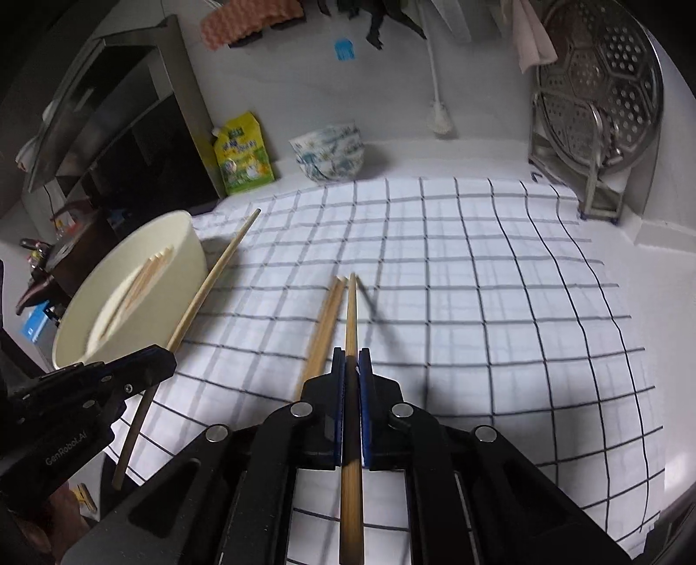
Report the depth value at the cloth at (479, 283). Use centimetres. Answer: 22.6
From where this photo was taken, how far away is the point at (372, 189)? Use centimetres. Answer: 35.3
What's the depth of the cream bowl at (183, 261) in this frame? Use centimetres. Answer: 24.2
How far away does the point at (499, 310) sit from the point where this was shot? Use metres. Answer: 0.202
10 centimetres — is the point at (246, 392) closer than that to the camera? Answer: nope
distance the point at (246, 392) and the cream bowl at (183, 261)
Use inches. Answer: 6.0
